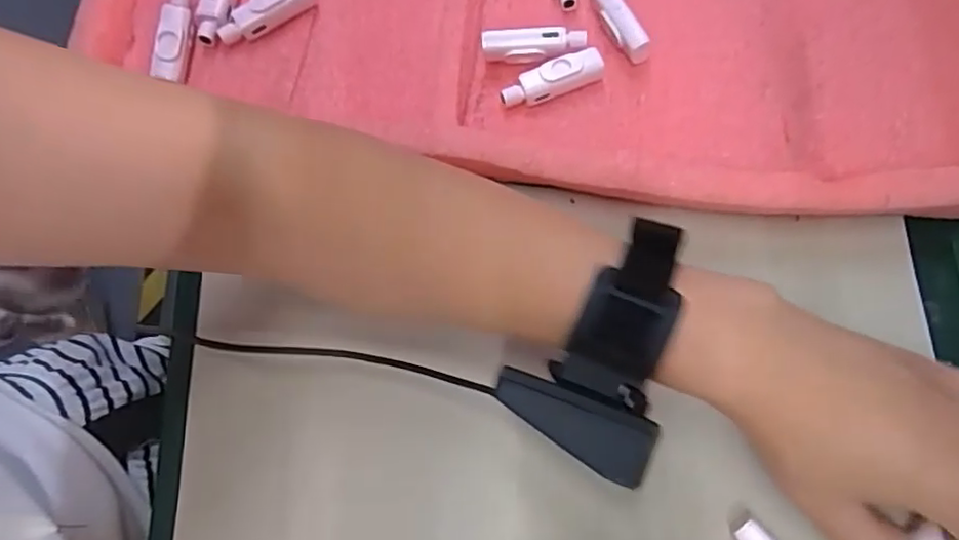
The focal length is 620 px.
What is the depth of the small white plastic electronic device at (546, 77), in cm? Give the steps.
Edge pixels: (500, 98), (603, 59)
True span ≈ 5.9 cm
Span in the image = √((603 - 500)² + (98 - 59)²) = 110 px
Depth = focal length × true span / span in the image = 620 × 5.9 / 110 = 33.3 cm
